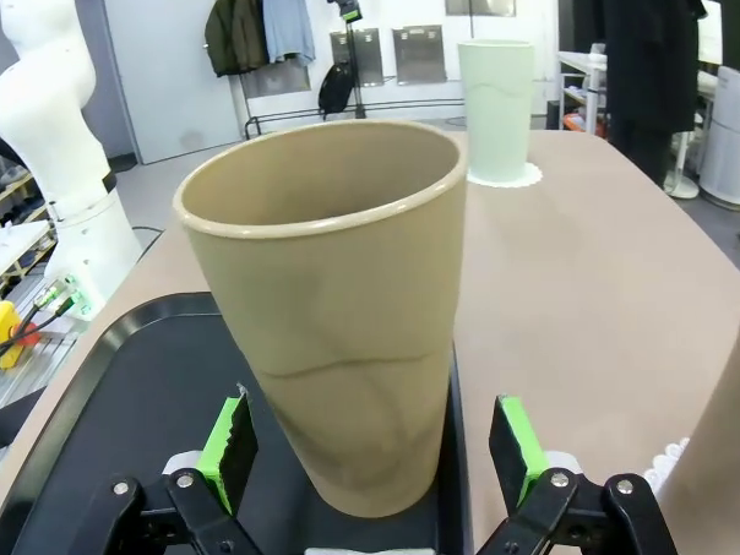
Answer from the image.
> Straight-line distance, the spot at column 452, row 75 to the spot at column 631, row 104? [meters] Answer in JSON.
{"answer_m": 2.27}
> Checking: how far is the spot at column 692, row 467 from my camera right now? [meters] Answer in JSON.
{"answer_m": 0.13}
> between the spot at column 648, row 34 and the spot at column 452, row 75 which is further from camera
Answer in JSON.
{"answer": "spot at column 452, row 75"}
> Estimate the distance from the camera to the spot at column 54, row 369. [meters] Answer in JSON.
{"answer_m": 0.50}
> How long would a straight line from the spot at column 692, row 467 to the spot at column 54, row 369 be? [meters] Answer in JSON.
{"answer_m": 0.68}
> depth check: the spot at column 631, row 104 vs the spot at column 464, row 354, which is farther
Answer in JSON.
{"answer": "spot at column 631, row 104"}
